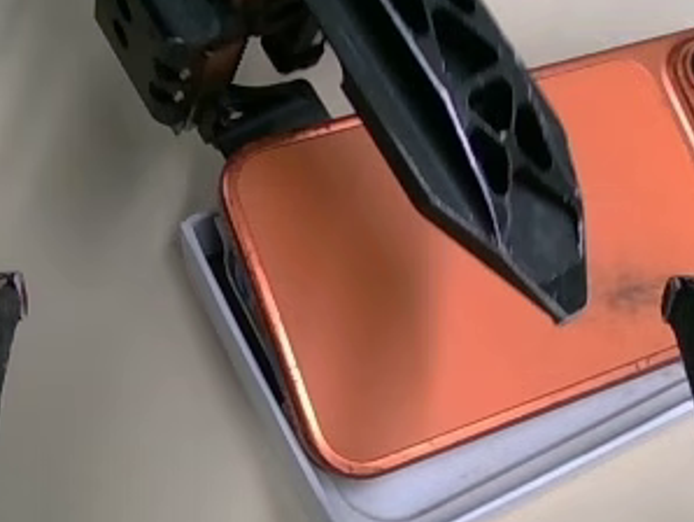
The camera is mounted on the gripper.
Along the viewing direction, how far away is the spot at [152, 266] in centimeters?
24.2 cm, roughly.
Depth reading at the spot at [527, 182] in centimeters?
14.4 cm, roughly.
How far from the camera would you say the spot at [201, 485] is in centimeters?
Depth: 21.4 cm.
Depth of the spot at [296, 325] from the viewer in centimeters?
It's about 20.8 cm away.
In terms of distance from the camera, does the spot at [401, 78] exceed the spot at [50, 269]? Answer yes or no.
No.
